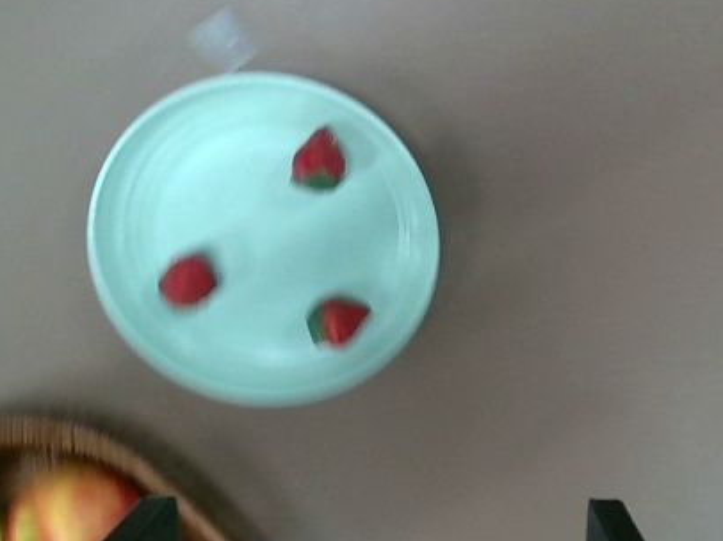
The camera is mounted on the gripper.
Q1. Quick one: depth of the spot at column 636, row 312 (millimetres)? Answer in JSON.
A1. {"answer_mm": 449}

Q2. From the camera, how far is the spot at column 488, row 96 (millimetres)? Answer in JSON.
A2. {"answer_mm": 398}

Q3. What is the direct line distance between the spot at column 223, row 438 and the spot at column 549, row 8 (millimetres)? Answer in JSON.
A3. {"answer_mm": 342}

